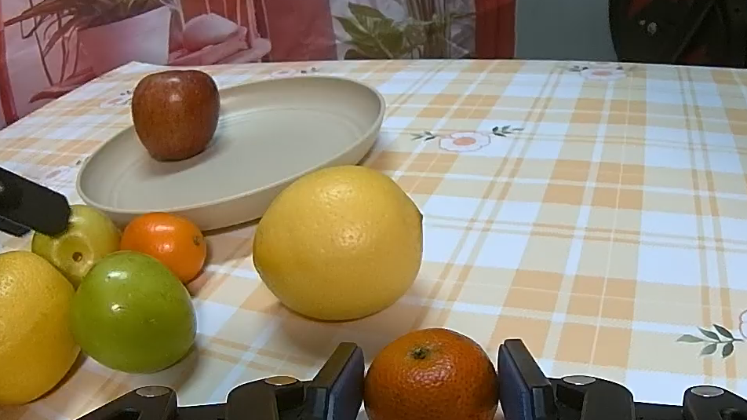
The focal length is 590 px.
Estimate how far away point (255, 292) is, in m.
0.244
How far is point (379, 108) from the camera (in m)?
0.345
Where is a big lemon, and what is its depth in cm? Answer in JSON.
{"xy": [337, 247], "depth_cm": 19.2}
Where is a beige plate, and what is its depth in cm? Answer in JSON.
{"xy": [281, 130], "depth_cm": 38.8}
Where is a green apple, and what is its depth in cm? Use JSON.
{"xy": [133, 314], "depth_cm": 18.2}
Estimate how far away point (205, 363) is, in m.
0.207
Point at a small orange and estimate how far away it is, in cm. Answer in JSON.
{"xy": [428, 392], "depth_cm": 13.4}
